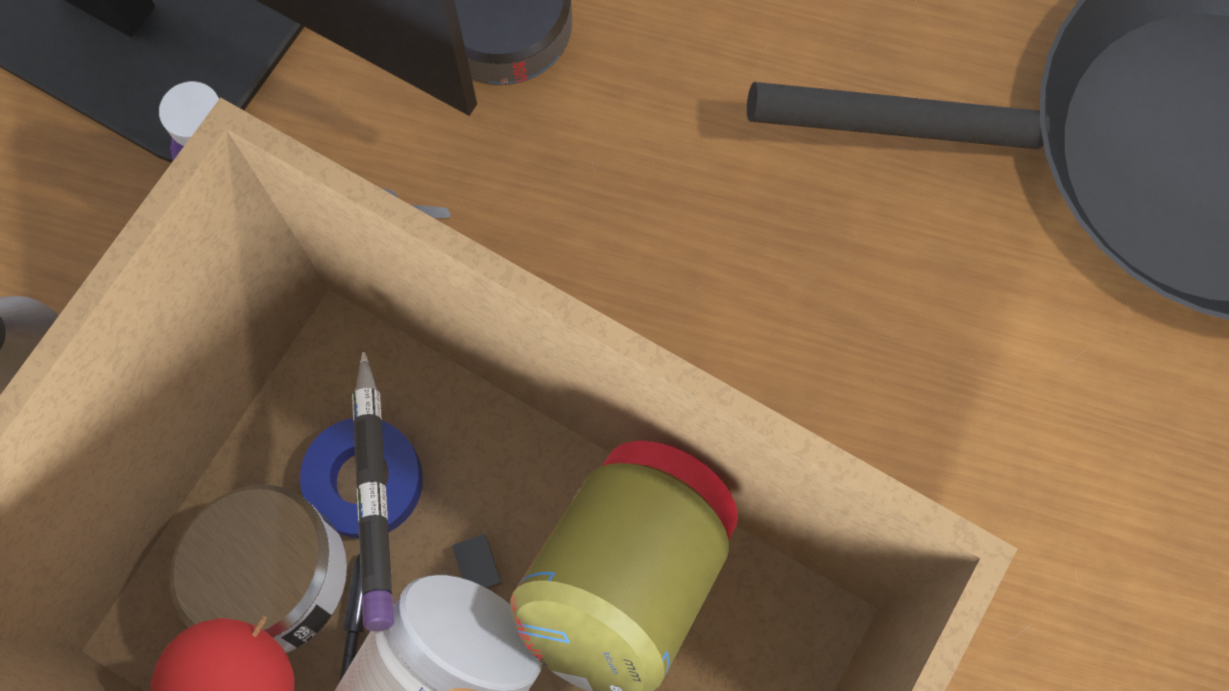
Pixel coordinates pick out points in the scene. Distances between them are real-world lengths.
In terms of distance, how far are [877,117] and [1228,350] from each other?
0.245 meters

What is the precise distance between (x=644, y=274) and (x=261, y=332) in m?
0.219

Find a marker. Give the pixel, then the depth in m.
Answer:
(372, 504), 0.627 m

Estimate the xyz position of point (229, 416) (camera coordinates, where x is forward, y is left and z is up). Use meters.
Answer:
(0.754, 0.212, -0.040)

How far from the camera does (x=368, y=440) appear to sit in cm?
64.6

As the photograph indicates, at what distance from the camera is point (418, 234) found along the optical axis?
0.569 meters

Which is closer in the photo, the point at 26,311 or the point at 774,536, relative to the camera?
the point at 26,311

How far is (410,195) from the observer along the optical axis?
2.660 feet

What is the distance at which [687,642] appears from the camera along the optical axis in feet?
2.414

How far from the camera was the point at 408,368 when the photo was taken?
0.778 metres

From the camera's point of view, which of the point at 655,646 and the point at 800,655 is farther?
the point at 800,655

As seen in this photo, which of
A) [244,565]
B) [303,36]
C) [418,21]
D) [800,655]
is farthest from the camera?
[303,36]

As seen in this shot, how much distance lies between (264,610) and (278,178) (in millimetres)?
218

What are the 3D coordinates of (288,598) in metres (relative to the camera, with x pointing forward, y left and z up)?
(0.678, 0.162, -0.126)

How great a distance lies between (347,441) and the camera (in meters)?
0.747

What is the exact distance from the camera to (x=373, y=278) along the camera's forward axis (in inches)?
27.32

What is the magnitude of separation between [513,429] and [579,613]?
210mm

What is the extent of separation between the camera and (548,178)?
0.814 m
